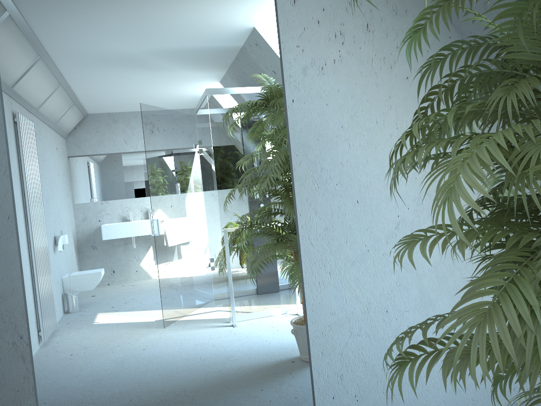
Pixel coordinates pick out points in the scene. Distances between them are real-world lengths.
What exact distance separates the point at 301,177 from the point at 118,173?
29.8 inches

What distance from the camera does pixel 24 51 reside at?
1.76 metres

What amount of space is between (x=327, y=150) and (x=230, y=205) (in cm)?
49

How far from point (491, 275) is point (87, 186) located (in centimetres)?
147

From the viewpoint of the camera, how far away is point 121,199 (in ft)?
6.08

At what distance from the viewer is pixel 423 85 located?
85.8 inches

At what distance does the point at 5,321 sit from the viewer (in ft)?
5.69

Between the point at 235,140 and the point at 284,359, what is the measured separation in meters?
0.96

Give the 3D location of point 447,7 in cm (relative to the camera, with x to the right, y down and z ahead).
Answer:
(49, -54, 130)

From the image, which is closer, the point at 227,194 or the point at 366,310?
the point at 227,194

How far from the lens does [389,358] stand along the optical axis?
2.14 m

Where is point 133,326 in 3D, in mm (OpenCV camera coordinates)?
(-544, 492, 1867)

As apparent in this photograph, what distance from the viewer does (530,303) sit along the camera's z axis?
2.76 feet

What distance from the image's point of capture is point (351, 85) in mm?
2085

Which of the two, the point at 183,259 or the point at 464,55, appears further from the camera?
the point at 464,55

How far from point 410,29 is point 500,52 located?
0.91ft

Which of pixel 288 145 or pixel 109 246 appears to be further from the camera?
pixel 288 145

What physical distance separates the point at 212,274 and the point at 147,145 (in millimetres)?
588

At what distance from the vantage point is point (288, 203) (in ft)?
6.66

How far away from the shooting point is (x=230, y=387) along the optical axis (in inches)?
77.5

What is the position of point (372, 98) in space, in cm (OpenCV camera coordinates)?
(46, -47, 211)

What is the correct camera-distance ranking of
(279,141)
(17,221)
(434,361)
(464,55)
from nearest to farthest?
(434,361)
(17,221)
(279,141)
(464,55)

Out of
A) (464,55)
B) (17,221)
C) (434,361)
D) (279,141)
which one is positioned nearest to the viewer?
(434,361)
